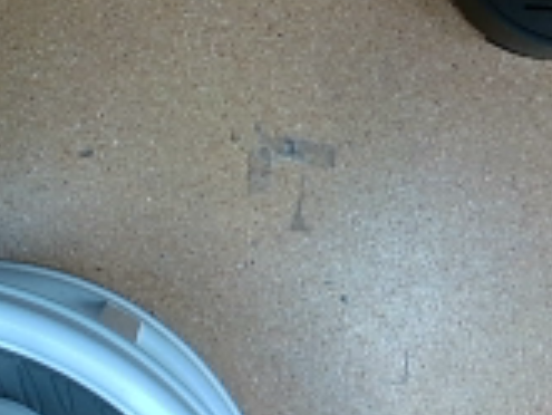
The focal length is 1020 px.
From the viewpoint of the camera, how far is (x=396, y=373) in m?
0.529

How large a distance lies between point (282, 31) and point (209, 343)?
6.45 inches

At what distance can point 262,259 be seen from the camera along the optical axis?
524mm

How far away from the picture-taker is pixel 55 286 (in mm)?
479

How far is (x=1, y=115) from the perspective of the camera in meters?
0.513

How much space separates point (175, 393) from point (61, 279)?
0.172m

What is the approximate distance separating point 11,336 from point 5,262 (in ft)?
0.579

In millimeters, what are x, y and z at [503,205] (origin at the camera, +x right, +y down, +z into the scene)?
(116, -1, 536)

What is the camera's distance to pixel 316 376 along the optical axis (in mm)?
525

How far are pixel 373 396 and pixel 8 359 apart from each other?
23.7cm

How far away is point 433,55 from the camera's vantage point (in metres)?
0.535

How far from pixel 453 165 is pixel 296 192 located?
0.082 m

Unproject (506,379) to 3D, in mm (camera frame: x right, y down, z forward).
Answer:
(115, 86, 534)

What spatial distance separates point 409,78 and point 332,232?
0.089m

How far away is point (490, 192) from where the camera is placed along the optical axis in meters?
0.536

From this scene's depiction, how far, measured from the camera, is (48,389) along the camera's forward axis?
339 mm

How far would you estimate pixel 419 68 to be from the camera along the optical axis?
0.534 m

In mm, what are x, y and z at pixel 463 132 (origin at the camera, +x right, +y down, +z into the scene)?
(96, -39, 535)
